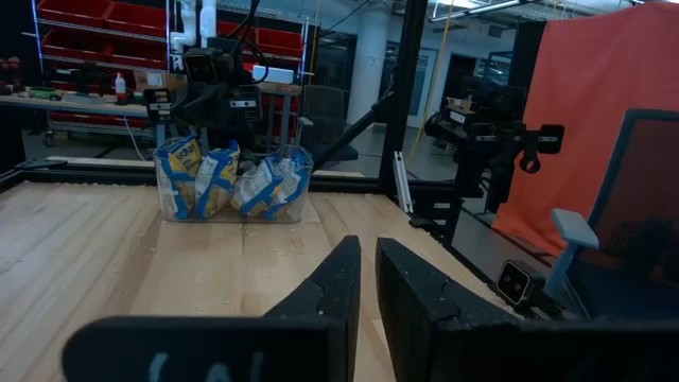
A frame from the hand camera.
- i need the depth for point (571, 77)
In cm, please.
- 227.0 cm
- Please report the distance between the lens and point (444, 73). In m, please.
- 4.817 m
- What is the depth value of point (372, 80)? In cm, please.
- 479.7 cm
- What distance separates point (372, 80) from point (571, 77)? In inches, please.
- 113.2 in
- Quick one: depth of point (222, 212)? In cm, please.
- 59.7 cm
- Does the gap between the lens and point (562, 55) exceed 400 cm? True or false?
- false
